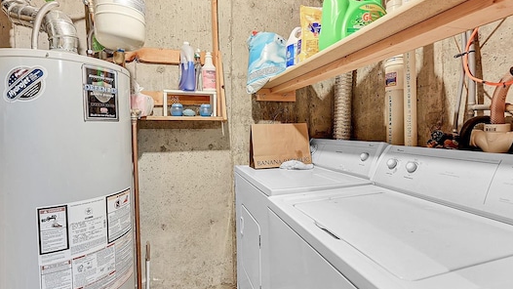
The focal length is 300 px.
<question>length the cardboard box at (278, 144) please
Answer in metres. Leave out the unit.</question>
<answer>0.320</answer>
